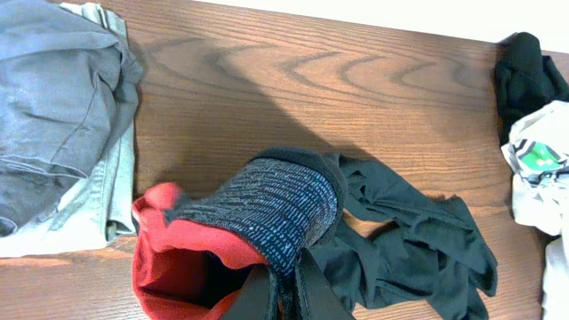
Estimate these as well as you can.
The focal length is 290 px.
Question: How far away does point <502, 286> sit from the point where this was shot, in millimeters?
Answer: 453 mm

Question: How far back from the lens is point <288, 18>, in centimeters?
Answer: 47 cm

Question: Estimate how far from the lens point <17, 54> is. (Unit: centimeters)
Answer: 27 cm

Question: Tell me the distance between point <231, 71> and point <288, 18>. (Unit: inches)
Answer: 6 in

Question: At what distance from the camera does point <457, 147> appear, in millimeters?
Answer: 501 mm

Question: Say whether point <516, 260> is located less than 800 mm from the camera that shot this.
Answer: yes

